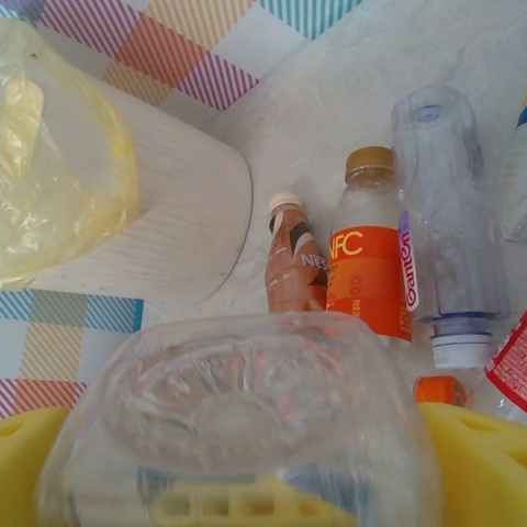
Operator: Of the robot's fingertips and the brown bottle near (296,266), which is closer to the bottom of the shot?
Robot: the robot's fingertips
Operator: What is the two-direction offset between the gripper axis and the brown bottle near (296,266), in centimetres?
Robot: 5.0 cm to the right, 8.5 cm down
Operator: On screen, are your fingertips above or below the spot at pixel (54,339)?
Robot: below
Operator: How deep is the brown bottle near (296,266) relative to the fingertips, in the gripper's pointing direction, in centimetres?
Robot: 25.0 cm
